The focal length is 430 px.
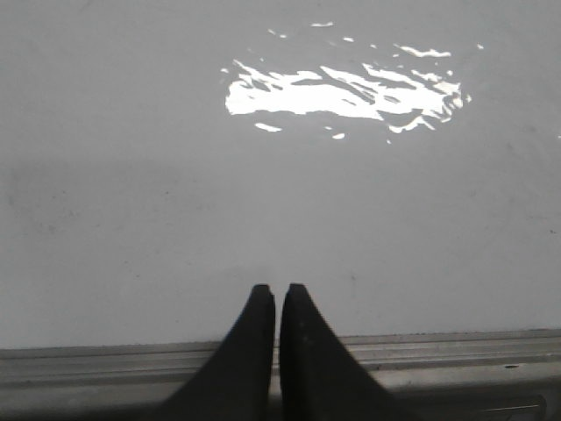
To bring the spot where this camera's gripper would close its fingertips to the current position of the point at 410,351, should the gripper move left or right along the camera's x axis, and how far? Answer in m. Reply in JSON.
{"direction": "right", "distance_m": 0.046}

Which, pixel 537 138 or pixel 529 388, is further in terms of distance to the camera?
pixel 537 138

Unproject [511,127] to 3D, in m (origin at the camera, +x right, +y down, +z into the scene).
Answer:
(0.095, -0.027, 0.179)

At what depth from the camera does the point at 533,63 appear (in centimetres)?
18.7

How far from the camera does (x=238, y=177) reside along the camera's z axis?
15.6 cm

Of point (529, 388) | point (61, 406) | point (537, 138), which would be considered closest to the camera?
point (61, 406)

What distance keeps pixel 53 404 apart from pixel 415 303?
122 mm

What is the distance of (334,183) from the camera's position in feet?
0.530

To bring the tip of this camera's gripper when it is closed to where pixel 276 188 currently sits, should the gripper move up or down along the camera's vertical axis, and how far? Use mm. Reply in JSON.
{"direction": "up", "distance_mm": 35}

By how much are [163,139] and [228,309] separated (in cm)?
6.3

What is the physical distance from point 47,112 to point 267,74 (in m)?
0.078

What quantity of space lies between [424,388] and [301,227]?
2.75 inches

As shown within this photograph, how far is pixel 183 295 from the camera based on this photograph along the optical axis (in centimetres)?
14.5

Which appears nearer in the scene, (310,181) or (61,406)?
(61,406)

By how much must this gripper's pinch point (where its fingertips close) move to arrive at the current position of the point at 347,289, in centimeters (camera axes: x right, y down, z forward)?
(2.4, 0.2, 3.9)

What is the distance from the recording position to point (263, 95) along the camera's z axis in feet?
0.537

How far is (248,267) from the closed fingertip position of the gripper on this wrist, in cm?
3.6

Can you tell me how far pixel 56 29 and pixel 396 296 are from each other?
0.503 ft

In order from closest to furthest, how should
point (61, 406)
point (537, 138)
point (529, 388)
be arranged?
point (61, 406) < point (529, 388) < point (537, 138)

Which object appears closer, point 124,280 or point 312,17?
point 124,280

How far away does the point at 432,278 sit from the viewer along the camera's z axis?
161 mm

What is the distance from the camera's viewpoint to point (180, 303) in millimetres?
144

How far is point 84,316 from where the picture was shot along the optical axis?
13.9cm

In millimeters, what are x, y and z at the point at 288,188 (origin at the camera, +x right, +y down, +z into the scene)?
(3, -2, 158)

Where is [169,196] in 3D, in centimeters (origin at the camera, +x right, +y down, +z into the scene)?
(-3.9, 0.1, 15.0)

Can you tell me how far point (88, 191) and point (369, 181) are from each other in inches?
3.94

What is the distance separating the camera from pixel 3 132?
144 mm
